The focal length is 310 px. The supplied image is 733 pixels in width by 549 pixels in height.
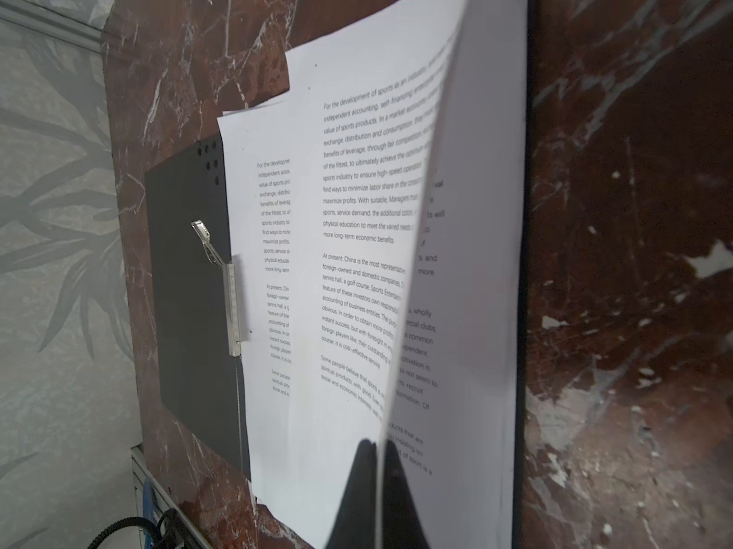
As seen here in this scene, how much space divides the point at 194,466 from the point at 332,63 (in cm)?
45.7

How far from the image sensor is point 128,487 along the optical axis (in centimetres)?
62.6

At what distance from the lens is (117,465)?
2.009ft

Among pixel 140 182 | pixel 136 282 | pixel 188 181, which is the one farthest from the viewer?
pixel 136 282

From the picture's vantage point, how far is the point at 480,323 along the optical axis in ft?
0.45

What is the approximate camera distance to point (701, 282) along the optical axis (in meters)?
0.10

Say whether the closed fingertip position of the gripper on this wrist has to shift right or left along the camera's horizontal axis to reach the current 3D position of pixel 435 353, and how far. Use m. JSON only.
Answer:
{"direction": "right", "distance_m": 0.033}

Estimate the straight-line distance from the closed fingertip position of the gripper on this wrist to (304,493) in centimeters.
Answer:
18.3

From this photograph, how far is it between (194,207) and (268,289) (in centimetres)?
16.0

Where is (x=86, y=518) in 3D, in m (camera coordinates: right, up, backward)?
(-0.518, -0.424, -0.578)

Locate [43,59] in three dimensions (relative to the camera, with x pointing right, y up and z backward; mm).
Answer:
(-551, 345, -541)

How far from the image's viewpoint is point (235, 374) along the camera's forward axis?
300 millimetres

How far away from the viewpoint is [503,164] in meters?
0.13

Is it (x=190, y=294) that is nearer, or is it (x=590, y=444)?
(x=590, y=444)

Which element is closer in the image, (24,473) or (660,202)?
(660,202)

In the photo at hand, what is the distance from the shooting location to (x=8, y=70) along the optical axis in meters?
0.51

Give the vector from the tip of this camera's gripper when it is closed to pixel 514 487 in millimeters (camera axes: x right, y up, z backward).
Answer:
(66, -39, -43)

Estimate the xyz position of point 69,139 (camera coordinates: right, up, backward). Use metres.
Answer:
(-0.530, 0.227, -0.565)

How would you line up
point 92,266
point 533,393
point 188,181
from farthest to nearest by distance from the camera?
1. point 92,266
2. point 188,181
3. point 533,393

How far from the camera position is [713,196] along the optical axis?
9.2 centimetres

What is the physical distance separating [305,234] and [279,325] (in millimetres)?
73

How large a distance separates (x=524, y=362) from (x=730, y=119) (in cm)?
9.7

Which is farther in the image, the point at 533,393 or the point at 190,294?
the point at 190,294

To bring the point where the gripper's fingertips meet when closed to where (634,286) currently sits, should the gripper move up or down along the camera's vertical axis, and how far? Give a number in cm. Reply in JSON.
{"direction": "up", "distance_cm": 4.7}

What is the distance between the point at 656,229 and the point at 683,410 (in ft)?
0.19

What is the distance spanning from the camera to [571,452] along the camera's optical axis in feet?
0.40

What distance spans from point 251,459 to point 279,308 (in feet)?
0.49
